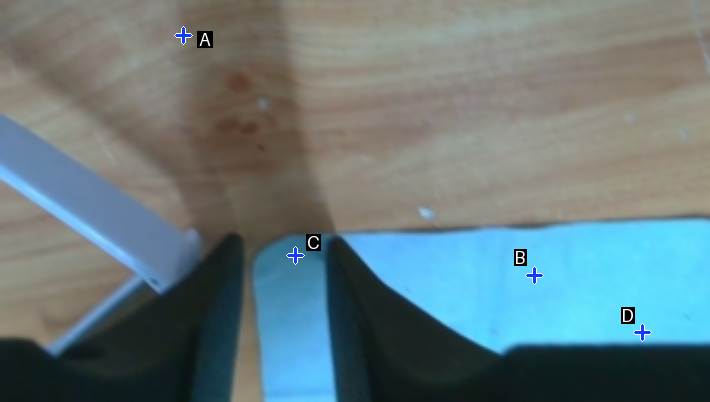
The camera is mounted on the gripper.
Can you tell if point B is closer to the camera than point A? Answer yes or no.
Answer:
No
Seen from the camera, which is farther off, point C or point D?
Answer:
Point D
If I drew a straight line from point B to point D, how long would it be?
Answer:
41 millimetres
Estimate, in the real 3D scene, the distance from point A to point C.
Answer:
64 millimetres
